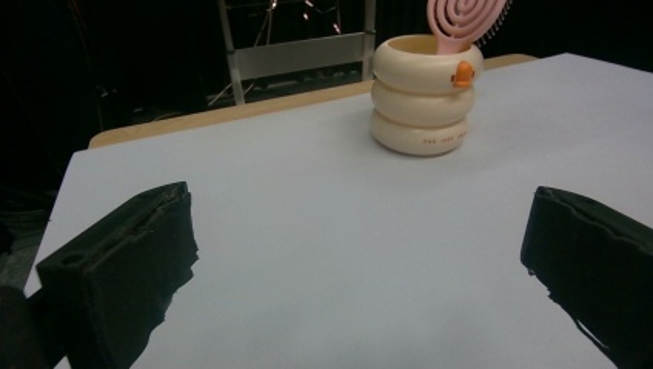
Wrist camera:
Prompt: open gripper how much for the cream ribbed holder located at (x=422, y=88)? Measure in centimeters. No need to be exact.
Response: 10 centimeters

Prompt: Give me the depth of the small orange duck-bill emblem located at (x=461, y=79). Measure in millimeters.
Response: 287 millimeters

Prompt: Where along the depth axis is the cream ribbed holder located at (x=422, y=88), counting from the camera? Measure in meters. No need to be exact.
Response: 0.30 meters

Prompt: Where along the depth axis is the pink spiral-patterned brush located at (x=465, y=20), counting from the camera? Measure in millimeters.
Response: 282 millimeters

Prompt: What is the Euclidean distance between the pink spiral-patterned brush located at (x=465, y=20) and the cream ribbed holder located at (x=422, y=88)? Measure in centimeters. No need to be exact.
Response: 6 centimeters

